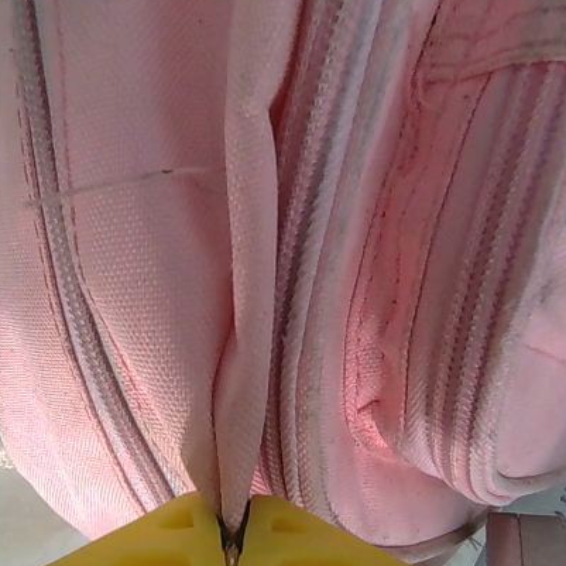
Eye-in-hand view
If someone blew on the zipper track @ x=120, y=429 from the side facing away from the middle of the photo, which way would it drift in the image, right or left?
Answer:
right
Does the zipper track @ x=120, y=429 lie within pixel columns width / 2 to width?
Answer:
no
